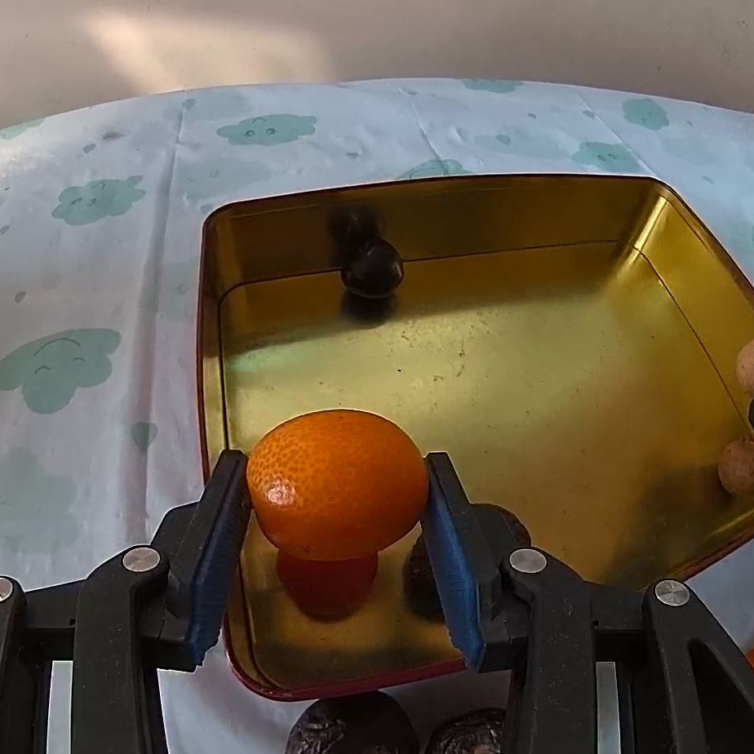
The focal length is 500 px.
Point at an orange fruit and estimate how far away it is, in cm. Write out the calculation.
Location: (336, 481)
Endpoints: (251, 497), (426, 472)
Apparent size = √((426 - 251)² + (497 - 472)²) = 177 px
Actual size ≈ 3.7 cm
Depth = focal length · actual size / apparent size = 500 · 3.7 / 177 = 10.5 cm
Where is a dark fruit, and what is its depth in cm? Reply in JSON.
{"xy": [350, 747], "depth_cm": 10.1}
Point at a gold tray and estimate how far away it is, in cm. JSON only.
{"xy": [567, 327], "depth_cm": 22.0}
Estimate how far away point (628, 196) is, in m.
0.223
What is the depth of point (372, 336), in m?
0.217
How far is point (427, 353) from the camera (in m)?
0.212
